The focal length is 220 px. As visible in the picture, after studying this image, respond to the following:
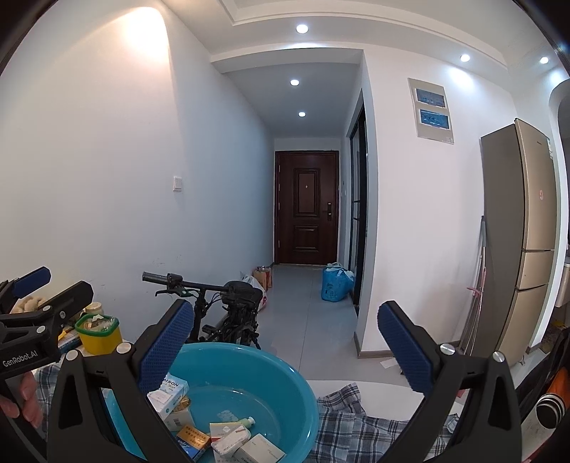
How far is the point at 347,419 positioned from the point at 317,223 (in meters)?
3.863

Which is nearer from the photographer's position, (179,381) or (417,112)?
(179,381)

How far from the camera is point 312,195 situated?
4.005 meters

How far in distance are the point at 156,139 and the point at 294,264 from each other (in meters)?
3.550

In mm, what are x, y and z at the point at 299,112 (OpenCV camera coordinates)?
(219, -1760, 2713)

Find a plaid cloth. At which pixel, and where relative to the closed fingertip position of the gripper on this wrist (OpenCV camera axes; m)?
(356, 420), offset (0.129, 0.291, 0.147)

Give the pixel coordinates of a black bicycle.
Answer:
(221, 306)

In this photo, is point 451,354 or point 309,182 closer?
point 451,354

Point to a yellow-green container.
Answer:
[97, 336]

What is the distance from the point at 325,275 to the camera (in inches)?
104.55

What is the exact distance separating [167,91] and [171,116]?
0.172m

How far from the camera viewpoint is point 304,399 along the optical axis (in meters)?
0.276

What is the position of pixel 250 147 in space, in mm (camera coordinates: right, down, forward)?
(-420, -1162, 2624)

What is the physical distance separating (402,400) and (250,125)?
2.959m

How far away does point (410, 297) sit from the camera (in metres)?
1.344

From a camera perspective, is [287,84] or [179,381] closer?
[179,381]

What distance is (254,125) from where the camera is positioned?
8.843 ft

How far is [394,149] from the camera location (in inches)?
48.40

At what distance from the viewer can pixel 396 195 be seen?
4.176 ft

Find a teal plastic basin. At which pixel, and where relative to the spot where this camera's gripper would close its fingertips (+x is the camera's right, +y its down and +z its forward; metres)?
(285, 384), offset (0.001, 0.225, 0.200)

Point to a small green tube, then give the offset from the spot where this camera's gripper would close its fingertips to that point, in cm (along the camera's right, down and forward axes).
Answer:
[247,421], offset (-6.5, 28.6, 15.1)

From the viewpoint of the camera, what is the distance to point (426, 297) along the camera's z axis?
1.322 meters

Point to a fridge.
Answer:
(520,242)
